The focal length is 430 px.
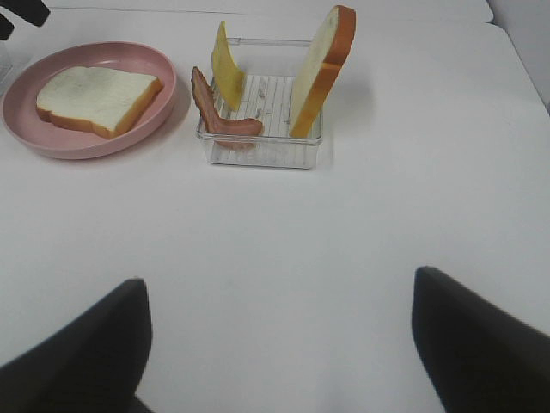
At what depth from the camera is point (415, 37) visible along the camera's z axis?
648 millimetres

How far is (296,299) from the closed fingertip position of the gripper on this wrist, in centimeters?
26.5

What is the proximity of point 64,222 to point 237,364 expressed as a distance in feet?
0.751

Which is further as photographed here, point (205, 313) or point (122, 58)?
point (122, 58)

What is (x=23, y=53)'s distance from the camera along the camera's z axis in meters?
0.629

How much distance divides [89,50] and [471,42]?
21.33 inches

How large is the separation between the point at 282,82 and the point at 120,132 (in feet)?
0.724

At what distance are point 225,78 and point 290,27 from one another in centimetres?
20.3

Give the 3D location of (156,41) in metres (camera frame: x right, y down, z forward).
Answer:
(-0.176, -0.222, 0.646)

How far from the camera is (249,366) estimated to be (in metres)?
0.341

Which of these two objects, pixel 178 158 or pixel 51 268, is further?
pixel 178 158

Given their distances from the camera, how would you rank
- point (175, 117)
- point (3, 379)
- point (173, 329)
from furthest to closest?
1. point (175, 117)
2. point (173, 329)
3. point (3, 379)

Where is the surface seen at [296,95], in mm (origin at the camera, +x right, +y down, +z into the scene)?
(26, -115, 522)

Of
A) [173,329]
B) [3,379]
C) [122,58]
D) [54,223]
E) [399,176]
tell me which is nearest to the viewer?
[3,379]

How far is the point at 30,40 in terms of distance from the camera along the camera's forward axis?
652 millimetres

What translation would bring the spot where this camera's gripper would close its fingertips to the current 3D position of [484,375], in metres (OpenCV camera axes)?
(0.041, 0.005, -0.035)

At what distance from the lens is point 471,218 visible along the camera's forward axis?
17.02 inches

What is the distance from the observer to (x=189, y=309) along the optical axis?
1.224 feet

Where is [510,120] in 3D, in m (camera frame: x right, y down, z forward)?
(0.286, -0.084, 0.526)

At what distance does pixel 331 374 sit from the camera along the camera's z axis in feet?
1.104

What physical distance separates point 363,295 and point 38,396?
1.109 ft

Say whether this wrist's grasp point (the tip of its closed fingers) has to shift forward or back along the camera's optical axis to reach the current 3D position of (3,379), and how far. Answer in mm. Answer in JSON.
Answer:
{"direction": "back", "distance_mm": 48}

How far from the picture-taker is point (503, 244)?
0.413 metres

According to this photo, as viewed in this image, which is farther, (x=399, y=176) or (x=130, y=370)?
(x=399, y=176)

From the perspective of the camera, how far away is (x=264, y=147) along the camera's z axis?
0.461 metres

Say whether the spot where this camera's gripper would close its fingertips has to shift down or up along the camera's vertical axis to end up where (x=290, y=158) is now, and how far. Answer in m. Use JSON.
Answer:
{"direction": "up", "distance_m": 0.066}

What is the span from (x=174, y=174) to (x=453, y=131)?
13.03 inches
